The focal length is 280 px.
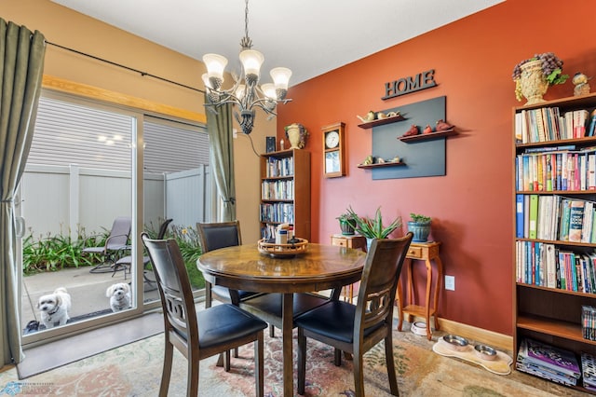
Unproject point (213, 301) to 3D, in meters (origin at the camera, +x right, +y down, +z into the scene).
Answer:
(-0.97, 1.19, 3.24)

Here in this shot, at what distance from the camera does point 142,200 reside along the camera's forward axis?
9.43 feet

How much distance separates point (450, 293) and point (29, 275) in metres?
3.67

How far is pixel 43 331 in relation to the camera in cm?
229

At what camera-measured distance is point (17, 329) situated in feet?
6.58

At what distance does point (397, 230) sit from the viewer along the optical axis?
113 inches

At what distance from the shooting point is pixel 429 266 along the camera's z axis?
240cm

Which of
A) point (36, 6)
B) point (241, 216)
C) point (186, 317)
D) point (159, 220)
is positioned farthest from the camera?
point (241, 216)

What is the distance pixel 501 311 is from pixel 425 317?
0.58 meters

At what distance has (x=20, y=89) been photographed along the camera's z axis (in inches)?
79.4

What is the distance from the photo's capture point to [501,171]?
2.28m

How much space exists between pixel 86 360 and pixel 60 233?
45.0 inches

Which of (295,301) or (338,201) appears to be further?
(338,201)

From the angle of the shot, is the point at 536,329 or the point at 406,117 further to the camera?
the point at 406,117

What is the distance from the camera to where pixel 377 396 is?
1669 millimetres

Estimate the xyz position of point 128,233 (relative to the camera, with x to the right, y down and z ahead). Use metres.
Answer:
(-1.74, 0.36, 2.88)

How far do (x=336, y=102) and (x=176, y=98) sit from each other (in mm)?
1850

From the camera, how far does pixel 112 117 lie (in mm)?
2754

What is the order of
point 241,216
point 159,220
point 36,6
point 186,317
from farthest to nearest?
point 241,216 → point 159,220 → point 36,6 → point 186,317

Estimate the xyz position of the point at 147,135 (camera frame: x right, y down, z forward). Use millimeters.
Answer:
(-1608, -672, 2996)

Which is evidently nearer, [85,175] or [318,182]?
[85,175]

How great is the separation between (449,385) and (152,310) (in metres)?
2.76

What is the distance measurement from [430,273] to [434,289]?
305 millimetres
